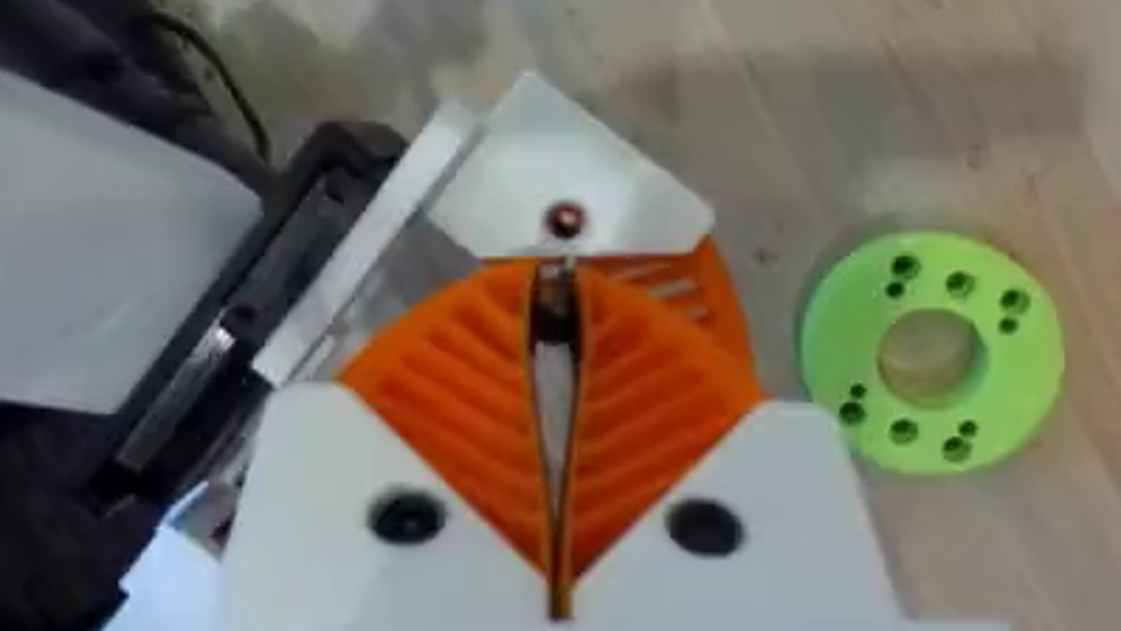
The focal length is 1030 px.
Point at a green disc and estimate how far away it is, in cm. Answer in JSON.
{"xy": [953, 429], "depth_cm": 37.1}
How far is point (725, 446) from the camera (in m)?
0.151
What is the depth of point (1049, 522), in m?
0.389
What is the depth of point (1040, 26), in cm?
36.3
